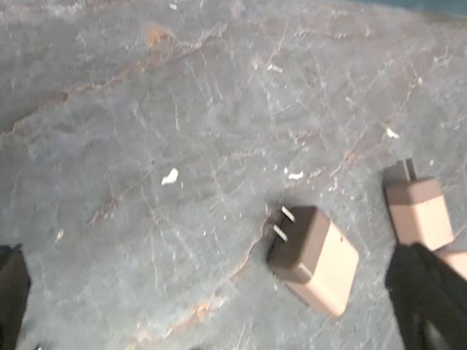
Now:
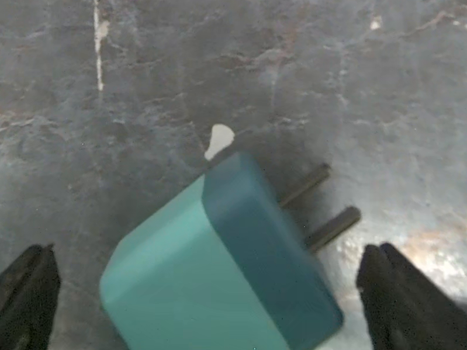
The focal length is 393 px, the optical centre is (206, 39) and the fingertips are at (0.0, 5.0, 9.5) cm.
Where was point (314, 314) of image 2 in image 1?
out of view
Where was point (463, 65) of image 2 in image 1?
[114, 239]
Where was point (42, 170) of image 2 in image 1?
out of view
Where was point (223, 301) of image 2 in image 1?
out of view
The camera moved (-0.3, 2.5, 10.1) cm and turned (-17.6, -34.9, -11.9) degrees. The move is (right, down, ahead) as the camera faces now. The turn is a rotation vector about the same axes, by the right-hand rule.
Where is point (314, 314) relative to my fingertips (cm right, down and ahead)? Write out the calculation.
Same point in image 1: out of view, so can't triangulate
Estimated depth: about 9.1 cm
Right of the camera: about 2.5 cm
Down from the camera: about 6.0 cm
Offset = (right, down, depth) - fingertips = (2.5, 6.0, 9.1) - (0.0, 5.0, 9.5) = (2.5, 1.0, -0.4) cm
Between the fingers? maybe
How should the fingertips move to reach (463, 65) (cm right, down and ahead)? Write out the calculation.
Same point in image 1: (114, 239)
Lens distortion: small
With the camera's turn undone = (114, 239) rotated by (17.6, 34.9, 11.9) degrees = (334, 108)
Parallax in x = 334 - 463 = -129 px
Pixels from centre = 334 - 206 = 128 px
Depth = (focal length * move right - pixels from centre * move ahead) / parallax = (393 * (-0.3) - 128 * 10.1) / (-129) = (-117.9 - 1292.8) / (-129) = -1410.7 / (-129) = 10.9 cm
Right of the camera = (x - centre x) * depth / focal length = (463 - 206) * 10.9 / 393 = 7.1 cm
Down from the camera = (y - centre y) * depth / focal length = (65 - 39) * 10.9 / 393 = 0.7 cm
Offset = (right, down, depth) - fingertips = (7.1, 0.7, 10.9) - (0.0, 5.0, 9.5) = (7.1, -4.3, 1.4) cm
Between the fingers? no
